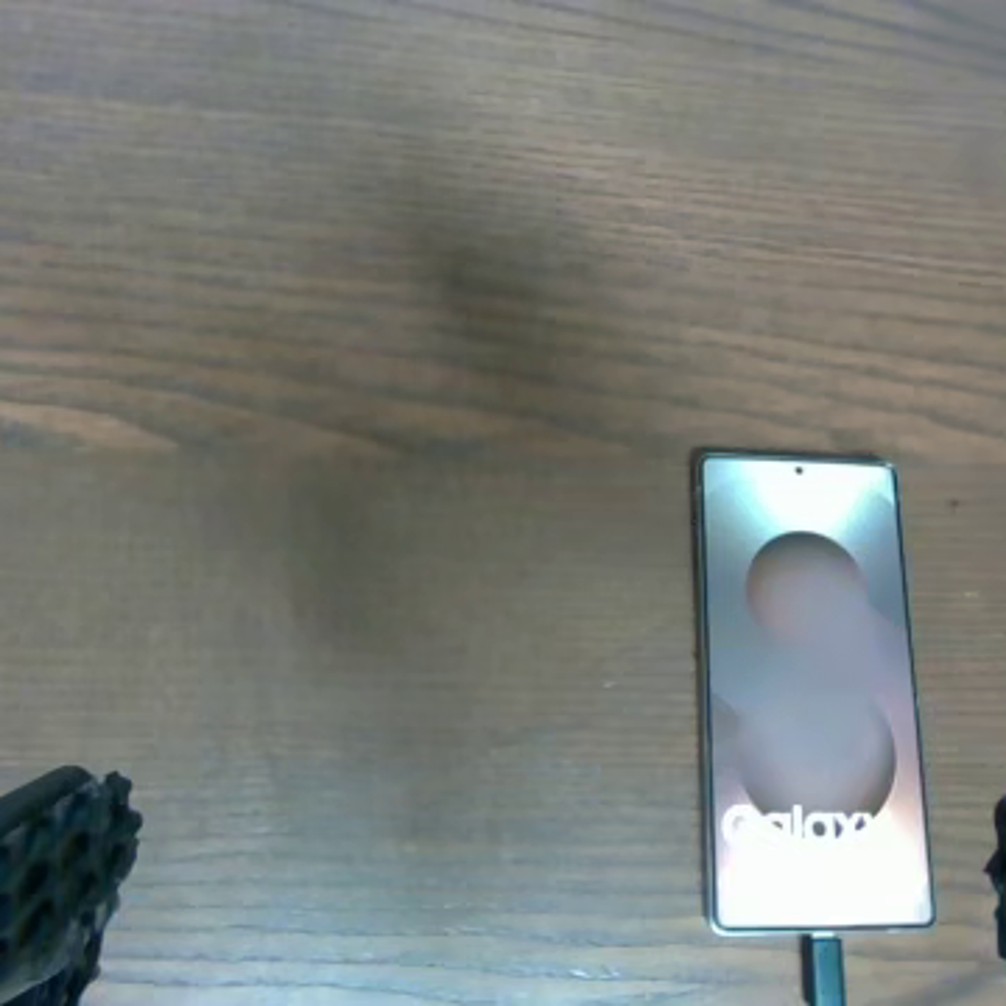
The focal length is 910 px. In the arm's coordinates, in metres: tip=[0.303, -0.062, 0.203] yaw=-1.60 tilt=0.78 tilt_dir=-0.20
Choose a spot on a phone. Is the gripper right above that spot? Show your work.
Phone: at (814, 800)
Where the gripper would land: (450, 806)
Error right in the picture ≈ 0.121 m
Error up in the picture ≈ 0.003 m
Picture right, in the arm's axes = (cos(yaw), sin(yaw)) = (cos(-1.60), sin(-1.60)) = (-0.029, -1.000)
Picture up, in the arm's axes = (-sin(yaw), cos(yaw)) = (1.000, -0.029)
Move = error right · picture right + error up · picture up = 0.121 · (-0.029, -1.000) + 0.003 · (1.000, -0.029) = (-0.001, -0.121) m
New position = tip + move = (0.303, -0.062) + (-0.001, -0.121) = (0.302, -0.183) m
Distance to move = √((-0.001)² + (-0.121)²) = 0.121 m
Lined up (within 0.02 m)? 0.121 ≥ 0.02, so no
